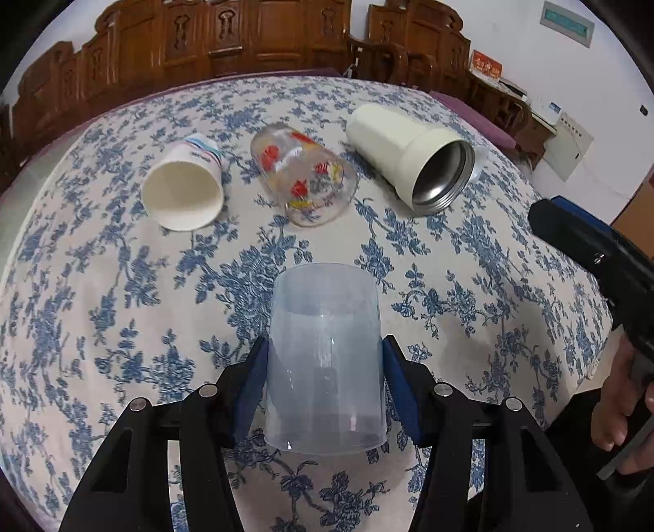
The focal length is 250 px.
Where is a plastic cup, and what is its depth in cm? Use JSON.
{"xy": [325, 400], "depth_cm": 9.1}
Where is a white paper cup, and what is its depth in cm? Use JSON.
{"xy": [182, 194], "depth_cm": 17.4}
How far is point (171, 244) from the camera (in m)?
0.186
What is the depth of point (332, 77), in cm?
51.2
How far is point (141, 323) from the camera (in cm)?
14.7
